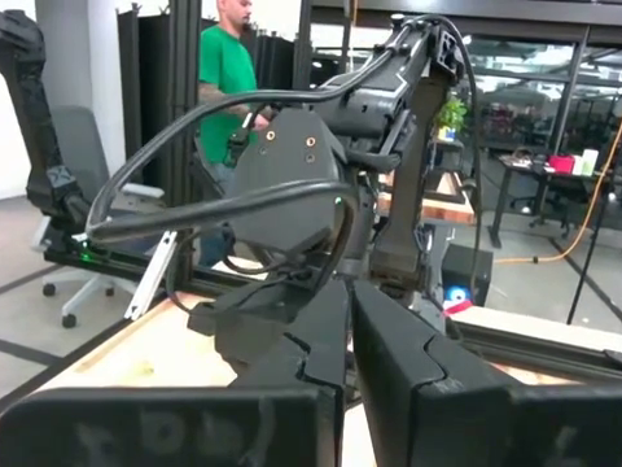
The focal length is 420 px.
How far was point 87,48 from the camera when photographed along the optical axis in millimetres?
3842

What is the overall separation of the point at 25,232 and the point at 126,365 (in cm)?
321.6

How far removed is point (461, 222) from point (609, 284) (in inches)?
89.39

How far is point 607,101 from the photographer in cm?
361.6

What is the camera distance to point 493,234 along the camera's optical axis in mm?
3766

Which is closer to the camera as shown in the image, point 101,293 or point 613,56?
point 101,293

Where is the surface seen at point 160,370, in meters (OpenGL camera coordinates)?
(-0.187, -0.169, -0.525)

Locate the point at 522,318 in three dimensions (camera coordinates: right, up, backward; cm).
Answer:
(37.3, -14.9, -73.4)

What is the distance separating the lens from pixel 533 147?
3.913 meters

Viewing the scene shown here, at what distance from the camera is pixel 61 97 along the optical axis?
3.927 meters

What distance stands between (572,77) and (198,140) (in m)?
4.071

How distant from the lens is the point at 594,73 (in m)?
3.602

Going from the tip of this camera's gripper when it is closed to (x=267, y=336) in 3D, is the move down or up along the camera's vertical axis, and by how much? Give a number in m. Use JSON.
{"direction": "down", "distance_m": 0.039}

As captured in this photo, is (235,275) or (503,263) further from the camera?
(503,263)

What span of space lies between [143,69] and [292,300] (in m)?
3.880

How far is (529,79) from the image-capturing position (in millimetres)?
3785

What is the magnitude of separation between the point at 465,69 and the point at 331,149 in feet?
1.026

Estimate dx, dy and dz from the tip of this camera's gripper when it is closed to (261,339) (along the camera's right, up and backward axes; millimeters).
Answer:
(-40, -41, -126)

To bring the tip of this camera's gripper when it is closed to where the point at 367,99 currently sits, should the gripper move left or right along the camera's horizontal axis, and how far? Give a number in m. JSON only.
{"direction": "right", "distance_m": 0.028}

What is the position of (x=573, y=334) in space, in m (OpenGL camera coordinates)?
(0.439, -0.168, -0.693)

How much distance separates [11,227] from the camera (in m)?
3.221

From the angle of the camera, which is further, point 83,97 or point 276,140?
point 83,97

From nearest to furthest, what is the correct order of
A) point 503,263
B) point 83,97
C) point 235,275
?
point 235,275 < point 503,263 < point 83,97

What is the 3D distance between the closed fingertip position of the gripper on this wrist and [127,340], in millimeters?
553

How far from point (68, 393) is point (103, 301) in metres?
2.519

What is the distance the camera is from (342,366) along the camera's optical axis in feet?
0.211

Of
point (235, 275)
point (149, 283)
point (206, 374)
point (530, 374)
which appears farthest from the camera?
point (235, 275)
